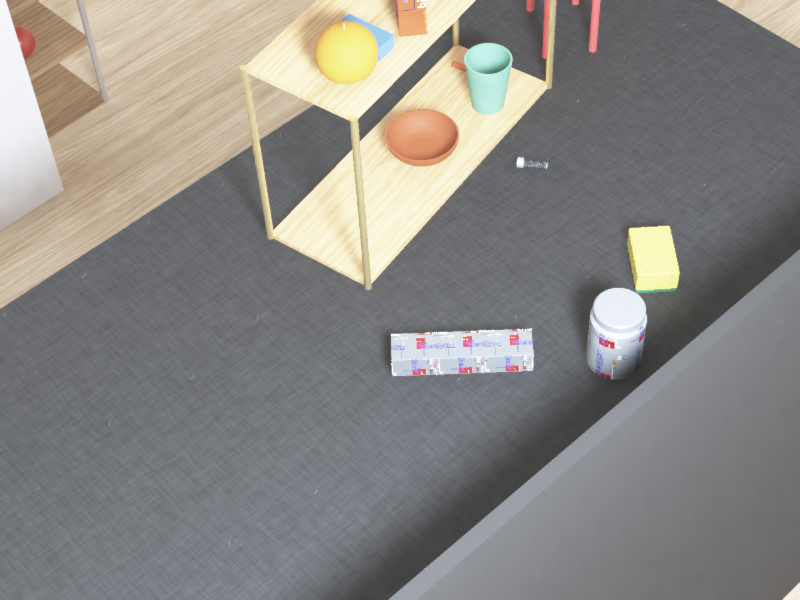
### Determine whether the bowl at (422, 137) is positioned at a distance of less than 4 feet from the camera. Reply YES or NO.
NO

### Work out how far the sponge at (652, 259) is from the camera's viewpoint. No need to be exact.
7 feet.

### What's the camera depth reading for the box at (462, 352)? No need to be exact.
Somewhere near 6 feet.

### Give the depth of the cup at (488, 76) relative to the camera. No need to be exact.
It's about 7 feet away.

